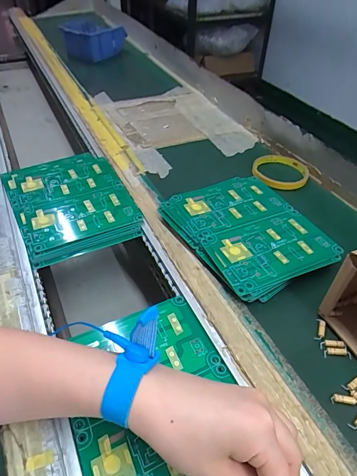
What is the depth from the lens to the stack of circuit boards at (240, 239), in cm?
41.1
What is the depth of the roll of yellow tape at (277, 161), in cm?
52.6
